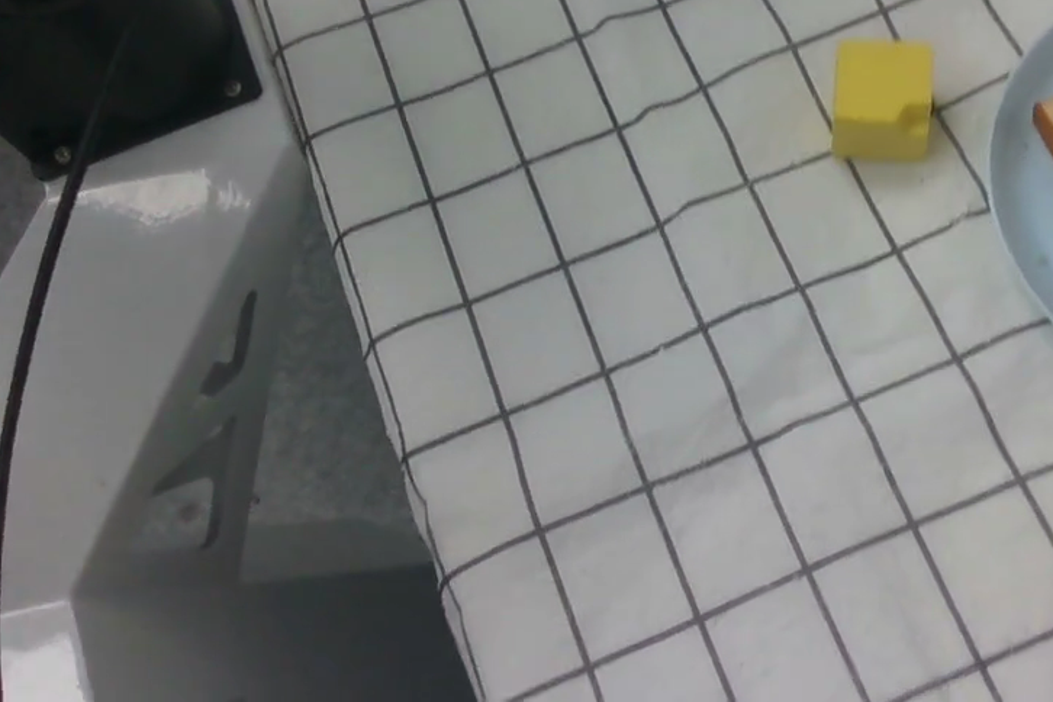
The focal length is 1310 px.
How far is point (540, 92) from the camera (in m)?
0.55
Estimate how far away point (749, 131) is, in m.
0.53
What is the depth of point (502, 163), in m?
0.54
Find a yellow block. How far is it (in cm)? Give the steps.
Location: (881, 68)
Edges: (882, 42), (882, 158)
Size in the image = 158 - 42 = 116 px
True size ≈ 4.4 cm
Distance from the camera = focal length * true size / size in the image = 1310 * 4.4 / 116 = 49.7 cm
